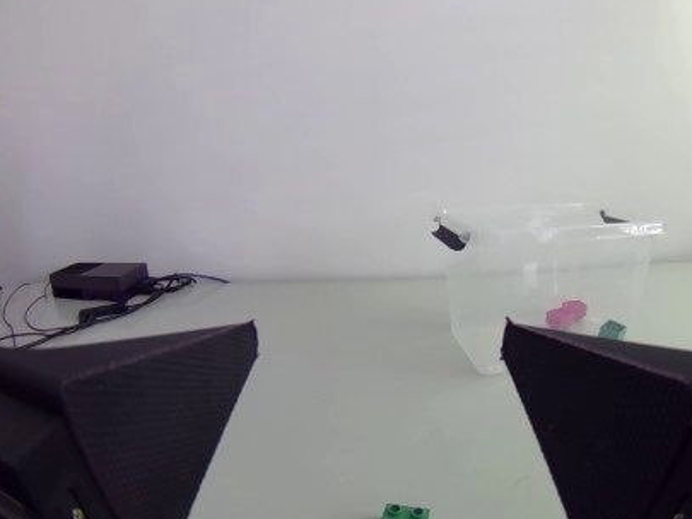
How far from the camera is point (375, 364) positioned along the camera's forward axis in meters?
0.48

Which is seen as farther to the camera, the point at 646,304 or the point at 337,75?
the point at 337,75

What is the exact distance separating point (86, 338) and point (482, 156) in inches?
32.67

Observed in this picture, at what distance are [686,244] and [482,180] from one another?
2.087 feet

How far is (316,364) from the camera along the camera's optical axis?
48.6cm

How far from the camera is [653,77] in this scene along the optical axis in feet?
2.11

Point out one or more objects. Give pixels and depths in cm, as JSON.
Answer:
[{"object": "green brick", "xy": [398, 518], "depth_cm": 22.2}, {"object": "container", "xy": [549, 279], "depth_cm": 38.2}]

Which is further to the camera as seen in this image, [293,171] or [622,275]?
[293,171]

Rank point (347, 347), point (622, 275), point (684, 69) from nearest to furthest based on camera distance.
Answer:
point (622, 275) < point (347, 347) < point (684, 69)

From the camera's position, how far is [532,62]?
678mm

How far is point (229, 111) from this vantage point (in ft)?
2.48

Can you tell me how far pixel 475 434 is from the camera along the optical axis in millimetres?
327

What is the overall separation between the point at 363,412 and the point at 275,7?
77.1 centimetres

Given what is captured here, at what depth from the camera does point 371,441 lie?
1.102 feet

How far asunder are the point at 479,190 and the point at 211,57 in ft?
2.13

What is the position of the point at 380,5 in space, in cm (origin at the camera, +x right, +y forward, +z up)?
(6.1, 67.2, 52.0)

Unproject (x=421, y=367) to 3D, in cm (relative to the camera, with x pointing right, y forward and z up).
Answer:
(9.1, 46.0, -13.5)

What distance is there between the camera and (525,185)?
75.2cm
